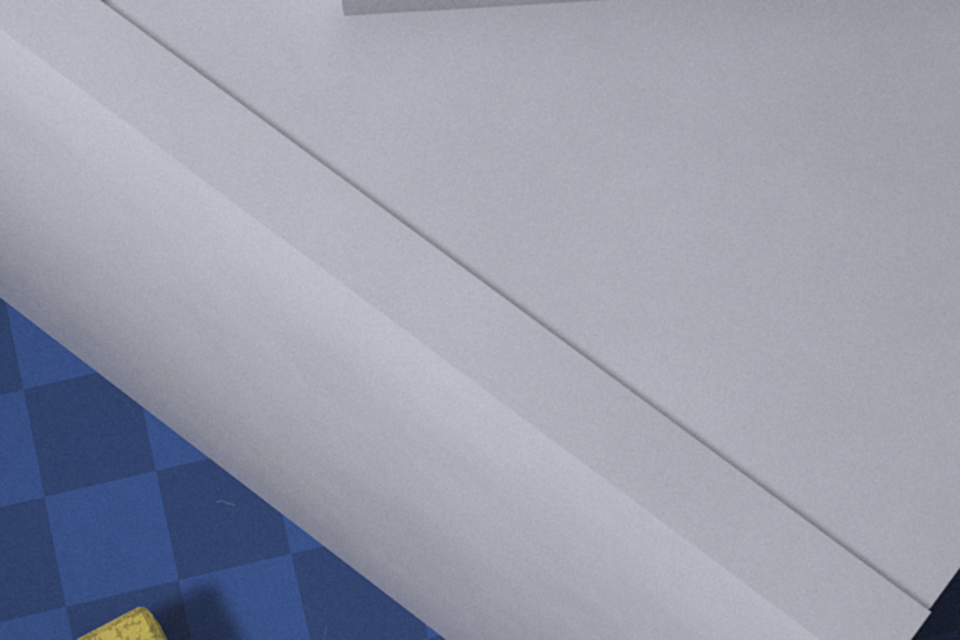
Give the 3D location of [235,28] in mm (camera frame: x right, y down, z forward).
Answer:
(-42, -50, 464)

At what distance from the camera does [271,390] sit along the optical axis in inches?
23.74

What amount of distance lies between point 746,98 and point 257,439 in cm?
26.0

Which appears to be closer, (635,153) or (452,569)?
(635,153)

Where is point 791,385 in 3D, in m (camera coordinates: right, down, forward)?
(0.051, 0.011, 0.446)

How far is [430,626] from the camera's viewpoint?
778 millimetres

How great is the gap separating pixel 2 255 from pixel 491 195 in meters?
0.296

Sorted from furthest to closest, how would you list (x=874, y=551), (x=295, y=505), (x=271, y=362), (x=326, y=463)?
1. (x=295, y=505)
2. (x=326, y=463)
3. (x=271, y=362)
4. (x=874, y=551)

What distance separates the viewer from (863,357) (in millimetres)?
447

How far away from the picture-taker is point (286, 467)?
0.696 m

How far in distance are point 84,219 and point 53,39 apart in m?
0.117

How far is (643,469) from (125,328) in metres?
0.265

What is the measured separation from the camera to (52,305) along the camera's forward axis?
0.740 m

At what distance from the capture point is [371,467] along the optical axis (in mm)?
600

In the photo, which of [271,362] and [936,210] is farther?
[271,362]

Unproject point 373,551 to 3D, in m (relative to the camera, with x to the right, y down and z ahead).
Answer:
(-0.028, 0.062, 0.721)

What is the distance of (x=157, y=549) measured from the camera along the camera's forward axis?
788 mm

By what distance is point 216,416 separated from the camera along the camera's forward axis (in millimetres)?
705

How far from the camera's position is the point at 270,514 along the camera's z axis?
790 mm

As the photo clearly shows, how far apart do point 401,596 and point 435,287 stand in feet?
1.065

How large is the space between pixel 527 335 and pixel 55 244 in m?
0.219

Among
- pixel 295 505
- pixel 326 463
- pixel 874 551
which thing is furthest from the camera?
pixel 295 505
